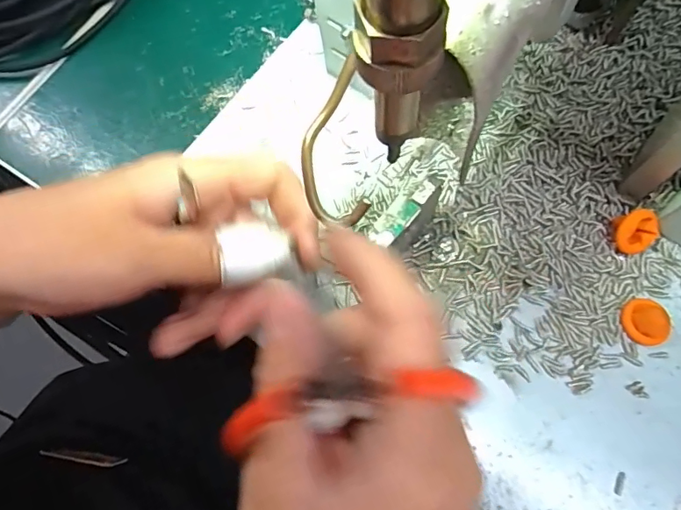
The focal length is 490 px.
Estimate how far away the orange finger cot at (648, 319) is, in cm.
20.9
